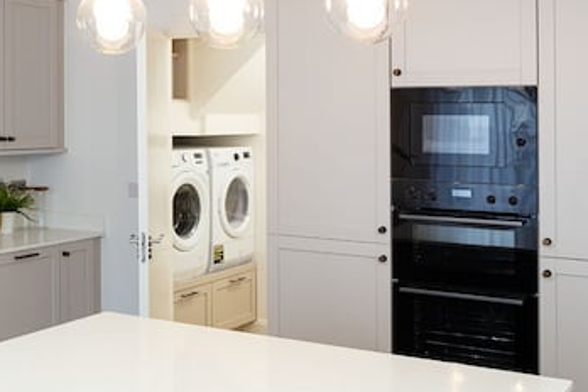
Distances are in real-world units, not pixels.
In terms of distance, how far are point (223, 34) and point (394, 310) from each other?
198cm

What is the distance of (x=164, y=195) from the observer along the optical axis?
5.15 meters

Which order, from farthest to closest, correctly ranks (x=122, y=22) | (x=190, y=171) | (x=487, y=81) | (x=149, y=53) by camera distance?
(x=190, y=171), (x=149, y=53), (x=487, y=81), (x=122, y=22)

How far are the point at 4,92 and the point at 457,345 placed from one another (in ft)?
8.89

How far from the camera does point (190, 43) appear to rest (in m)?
6.19

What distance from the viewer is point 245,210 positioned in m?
6.90

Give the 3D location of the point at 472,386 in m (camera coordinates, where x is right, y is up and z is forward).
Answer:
(0.43, -0.46, 2.35)

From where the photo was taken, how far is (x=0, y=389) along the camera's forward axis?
223cm

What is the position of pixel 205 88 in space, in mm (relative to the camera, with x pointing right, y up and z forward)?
(-581, 693, 6378)

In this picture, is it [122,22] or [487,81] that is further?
[487,81]

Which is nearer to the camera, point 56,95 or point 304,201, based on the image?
point 304,201

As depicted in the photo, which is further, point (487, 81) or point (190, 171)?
point (190, 171)

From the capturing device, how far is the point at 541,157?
3889 mm

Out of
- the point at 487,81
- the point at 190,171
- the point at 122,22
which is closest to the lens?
the point at 122,22

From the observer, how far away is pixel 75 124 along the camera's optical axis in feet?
18.2

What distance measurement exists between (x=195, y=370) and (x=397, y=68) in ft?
6.70

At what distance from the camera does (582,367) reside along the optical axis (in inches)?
151

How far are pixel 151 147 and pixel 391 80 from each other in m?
1.28

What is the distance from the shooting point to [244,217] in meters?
6.88

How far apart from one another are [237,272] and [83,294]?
5.32 ft

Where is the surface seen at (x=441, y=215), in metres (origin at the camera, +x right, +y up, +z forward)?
(0.60, -0.08, 4.07)

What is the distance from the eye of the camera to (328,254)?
429cm

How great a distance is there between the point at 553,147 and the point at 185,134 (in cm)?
294
